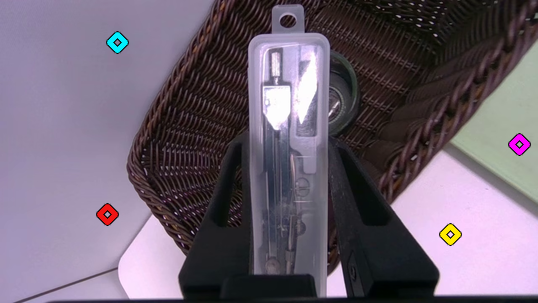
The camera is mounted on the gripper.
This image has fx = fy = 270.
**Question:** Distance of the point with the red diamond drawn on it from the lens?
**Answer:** 33.0 cm

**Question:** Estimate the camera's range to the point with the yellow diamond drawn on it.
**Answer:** 23.5 cm

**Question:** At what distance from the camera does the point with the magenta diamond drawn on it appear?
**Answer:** 21.7 cm

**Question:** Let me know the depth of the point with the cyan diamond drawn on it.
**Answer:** 20.8 cm

